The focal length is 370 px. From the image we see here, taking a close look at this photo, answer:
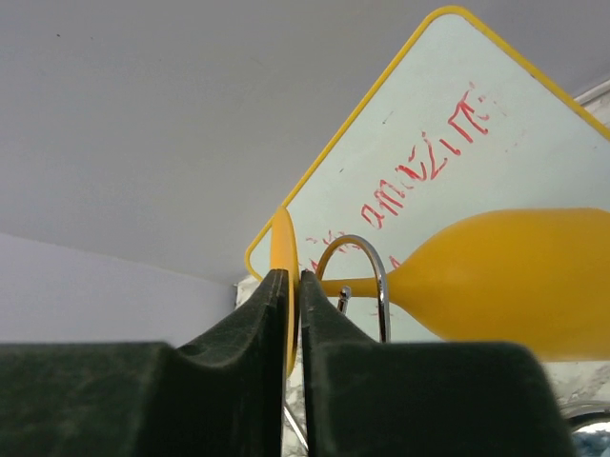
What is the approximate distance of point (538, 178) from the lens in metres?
0.34

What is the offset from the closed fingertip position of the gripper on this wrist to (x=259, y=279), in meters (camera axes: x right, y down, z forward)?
(-0.054, 0.040, 0.315)

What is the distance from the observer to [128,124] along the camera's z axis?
0.48 meters

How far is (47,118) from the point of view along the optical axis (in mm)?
467

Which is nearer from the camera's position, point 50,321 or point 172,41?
point 172,41

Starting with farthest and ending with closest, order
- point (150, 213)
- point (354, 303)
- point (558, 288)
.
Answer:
1. point (150, 213)
2. point (354, 303)
3. point (558, 288)

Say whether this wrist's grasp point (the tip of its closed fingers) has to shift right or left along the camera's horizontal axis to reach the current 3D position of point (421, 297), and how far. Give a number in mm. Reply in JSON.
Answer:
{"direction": "right", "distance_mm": 56}

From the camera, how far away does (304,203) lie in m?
0.41

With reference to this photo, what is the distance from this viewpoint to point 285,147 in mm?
531

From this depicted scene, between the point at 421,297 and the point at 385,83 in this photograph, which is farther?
the point at 385,83

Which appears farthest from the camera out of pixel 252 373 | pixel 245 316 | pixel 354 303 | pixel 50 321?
pixel 50 321

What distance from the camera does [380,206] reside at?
387 millimetres

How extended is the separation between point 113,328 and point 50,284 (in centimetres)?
15.6

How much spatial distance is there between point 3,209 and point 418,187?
72.2 centimetres

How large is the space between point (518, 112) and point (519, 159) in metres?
0.04

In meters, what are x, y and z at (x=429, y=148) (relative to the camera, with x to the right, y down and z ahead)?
(0.115, -0.079, 0.353)

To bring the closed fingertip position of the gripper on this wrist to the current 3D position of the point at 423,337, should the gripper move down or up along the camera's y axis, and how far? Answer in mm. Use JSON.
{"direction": "down", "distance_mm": 102}

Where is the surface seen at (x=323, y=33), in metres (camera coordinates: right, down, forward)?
(0.016, -0.202, 0.378)

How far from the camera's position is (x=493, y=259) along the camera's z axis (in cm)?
15.4

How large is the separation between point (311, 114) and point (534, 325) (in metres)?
0.39

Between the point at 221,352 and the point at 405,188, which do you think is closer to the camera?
the point at 221,352

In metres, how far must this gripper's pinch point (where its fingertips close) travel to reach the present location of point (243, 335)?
0.07

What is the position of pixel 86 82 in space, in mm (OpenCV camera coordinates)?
(-252, -169, 419)

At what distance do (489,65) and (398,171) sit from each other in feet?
0.39

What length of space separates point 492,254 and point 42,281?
86.8 cm

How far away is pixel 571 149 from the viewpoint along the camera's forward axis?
12.60 inches

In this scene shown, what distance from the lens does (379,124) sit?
35.9 cm
